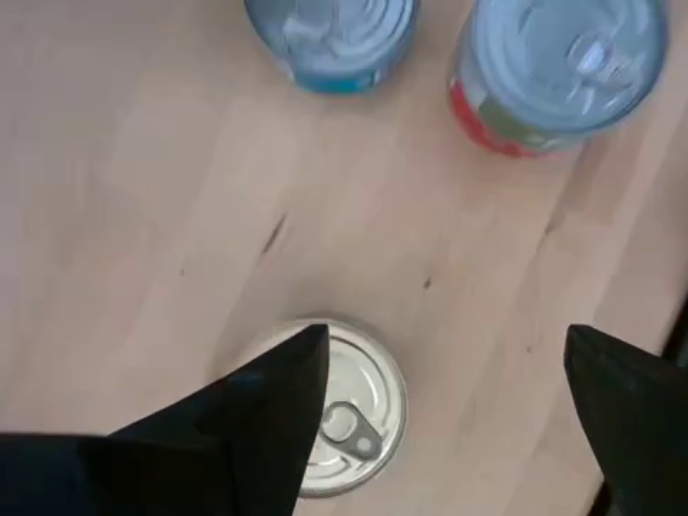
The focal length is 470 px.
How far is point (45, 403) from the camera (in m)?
0.254
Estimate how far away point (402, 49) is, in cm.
23.1
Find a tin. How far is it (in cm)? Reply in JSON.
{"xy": [363, 423], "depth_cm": 21.9}
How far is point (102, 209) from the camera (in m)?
0.250
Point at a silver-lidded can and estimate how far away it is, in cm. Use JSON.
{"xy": [337, 40], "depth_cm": 22.4}
